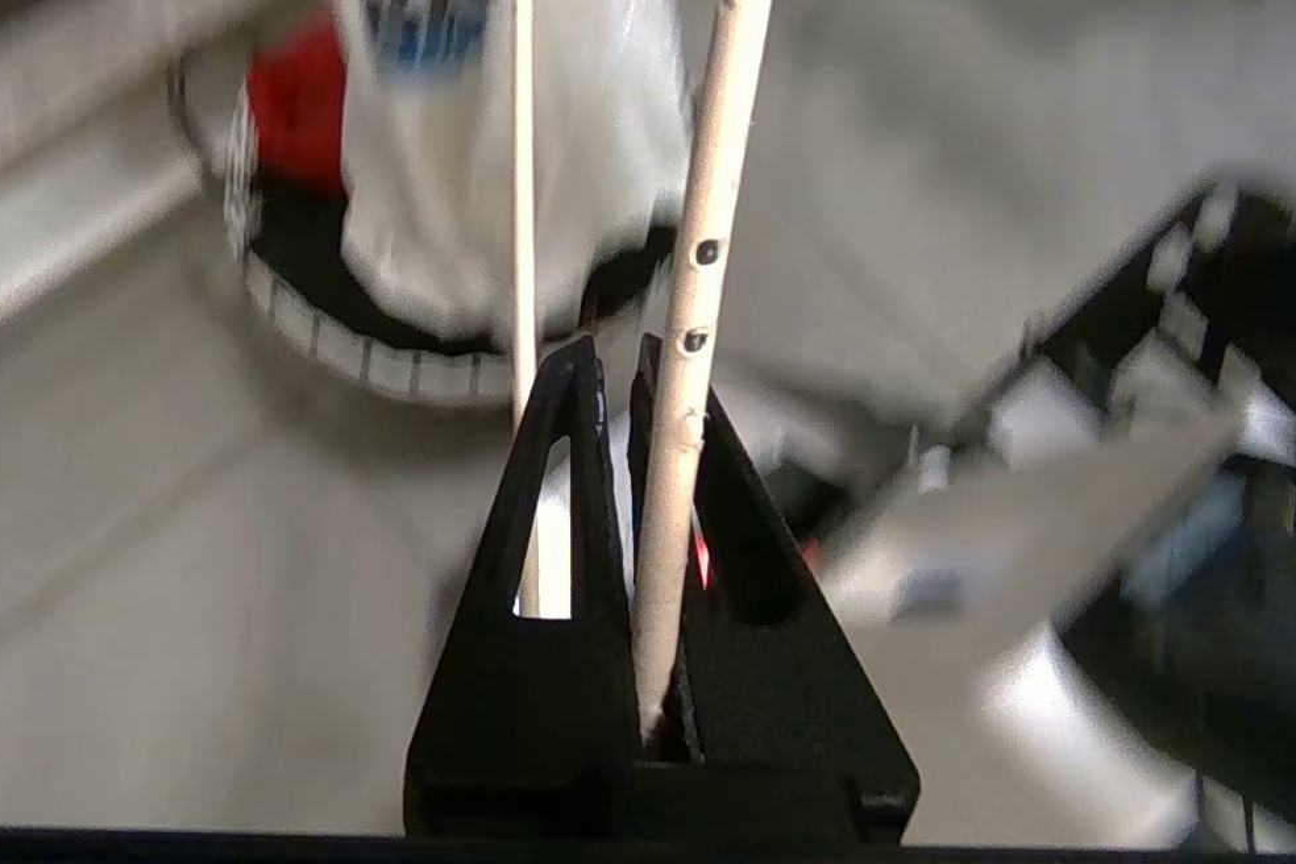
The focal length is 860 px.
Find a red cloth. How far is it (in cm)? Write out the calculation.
Location: (295, 78)
Endpoints: (295, 180), (296, 34)
Size in the image = sqrt((296 - 295)**2 + (180 - 34)**2) = 146 px
True size ~ 11.8 cm
Depth = focal length * true size / size in the image = 860 * 11.8 / 146 = 69.5 cm
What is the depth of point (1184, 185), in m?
1.130
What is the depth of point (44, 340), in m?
0.935
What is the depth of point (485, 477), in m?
0.952
